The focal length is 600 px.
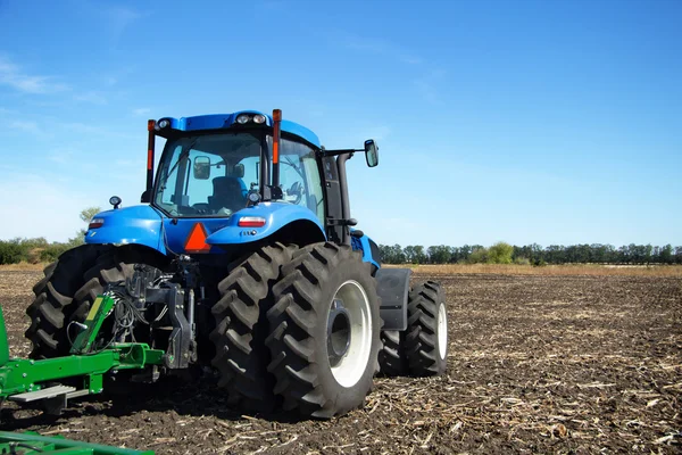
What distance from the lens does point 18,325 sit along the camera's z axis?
10.4 metres

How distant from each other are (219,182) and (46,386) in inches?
86.6

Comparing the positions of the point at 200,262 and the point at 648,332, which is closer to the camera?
the point at 200,262

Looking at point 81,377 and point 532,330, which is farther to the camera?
point 532,330

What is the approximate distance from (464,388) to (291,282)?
2390mm

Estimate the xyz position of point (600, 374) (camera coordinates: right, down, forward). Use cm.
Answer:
(275, 156, 631)

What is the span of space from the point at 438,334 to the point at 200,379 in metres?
2.52

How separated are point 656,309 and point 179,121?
13594mm

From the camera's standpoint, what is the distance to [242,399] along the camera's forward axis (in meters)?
4.18

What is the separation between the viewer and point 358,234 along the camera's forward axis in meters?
6.47

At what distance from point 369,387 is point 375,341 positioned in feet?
1.27

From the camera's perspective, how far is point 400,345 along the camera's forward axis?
20.9ft

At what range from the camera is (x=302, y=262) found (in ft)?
13.9

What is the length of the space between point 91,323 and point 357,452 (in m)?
2.01

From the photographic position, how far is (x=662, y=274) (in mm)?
42406

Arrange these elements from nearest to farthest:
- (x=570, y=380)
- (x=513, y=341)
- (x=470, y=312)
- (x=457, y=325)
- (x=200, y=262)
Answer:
(x=200, y=262) → (x=570, y=380) → (x=513, y=341) → (x=457, y=325) → (x=470, y=312)

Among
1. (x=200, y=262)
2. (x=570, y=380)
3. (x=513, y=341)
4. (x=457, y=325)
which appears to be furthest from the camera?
(x=457, y=325)

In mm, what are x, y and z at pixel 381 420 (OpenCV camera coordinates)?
(300, 1432, 4434)

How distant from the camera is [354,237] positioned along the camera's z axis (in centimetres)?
672

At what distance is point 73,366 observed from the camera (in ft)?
12.1

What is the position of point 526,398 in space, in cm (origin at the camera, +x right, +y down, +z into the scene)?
(162, 149, 519)

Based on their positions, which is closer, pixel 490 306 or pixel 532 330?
pixel 532 330

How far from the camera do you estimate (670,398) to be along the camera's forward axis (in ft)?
17.1
